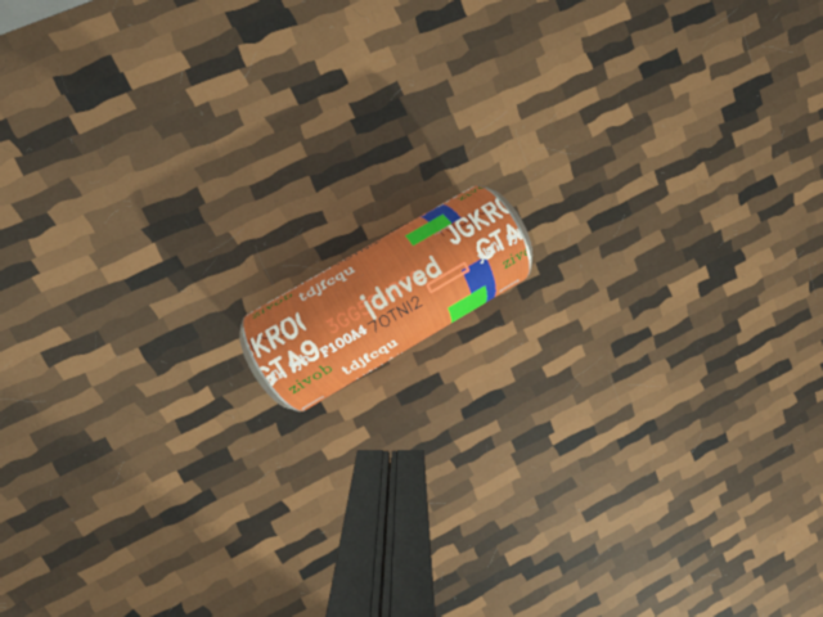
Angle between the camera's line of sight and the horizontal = 80°
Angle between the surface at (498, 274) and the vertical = 59°
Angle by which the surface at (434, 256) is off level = 18°
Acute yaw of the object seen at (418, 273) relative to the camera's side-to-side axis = 30°
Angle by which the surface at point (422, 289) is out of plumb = 87°
